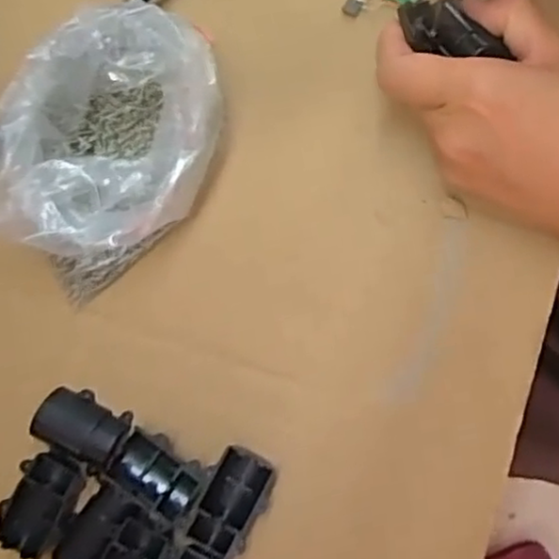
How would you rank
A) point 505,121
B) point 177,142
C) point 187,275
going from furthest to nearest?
point 187,275
point 177,142
point 505,121

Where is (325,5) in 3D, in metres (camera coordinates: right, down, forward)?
(0.021, -0.137, 0.325)

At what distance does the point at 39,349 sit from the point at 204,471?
0.094 m

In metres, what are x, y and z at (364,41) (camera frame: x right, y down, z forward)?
(0.040, -0.116, 0.318)

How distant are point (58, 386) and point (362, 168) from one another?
165 millimetres

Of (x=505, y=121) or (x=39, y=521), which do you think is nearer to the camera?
(x=505, y=121)

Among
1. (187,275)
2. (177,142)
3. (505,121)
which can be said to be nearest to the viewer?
(505,121)

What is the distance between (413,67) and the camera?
261 mm

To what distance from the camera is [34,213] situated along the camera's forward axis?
0.313m

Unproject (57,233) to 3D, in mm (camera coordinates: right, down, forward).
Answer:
(-91, -22, 313)

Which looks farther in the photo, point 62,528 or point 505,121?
point 62,528

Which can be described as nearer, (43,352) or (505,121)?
(505,121)

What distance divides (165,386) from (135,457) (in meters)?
0.030

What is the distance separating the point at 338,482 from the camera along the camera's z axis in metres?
0.312

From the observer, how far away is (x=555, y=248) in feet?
0.971

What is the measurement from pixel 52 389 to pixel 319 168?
152mm

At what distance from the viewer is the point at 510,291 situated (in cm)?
30.3

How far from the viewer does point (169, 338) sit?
1.086 ft

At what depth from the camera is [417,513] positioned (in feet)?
0.994

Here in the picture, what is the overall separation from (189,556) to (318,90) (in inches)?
8.10

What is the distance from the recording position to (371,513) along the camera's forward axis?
307 millimetres

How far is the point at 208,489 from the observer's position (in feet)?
1.040

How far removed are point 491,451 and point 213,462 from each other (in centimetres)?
11.8
